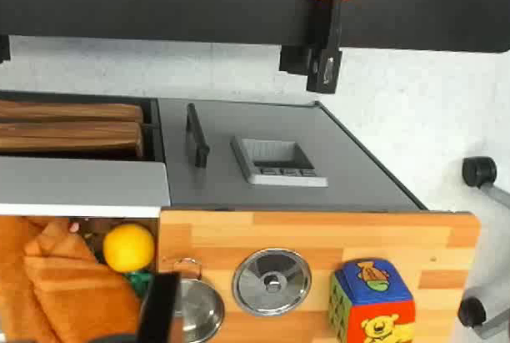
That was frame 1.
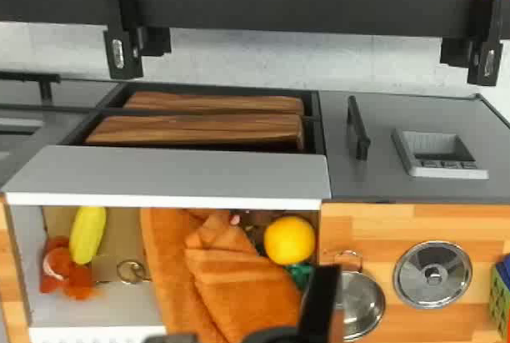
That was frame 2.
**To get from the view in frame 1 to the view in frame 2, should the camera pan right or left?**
left

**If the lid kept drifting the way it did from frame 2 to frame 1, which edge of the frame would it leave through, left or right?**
left

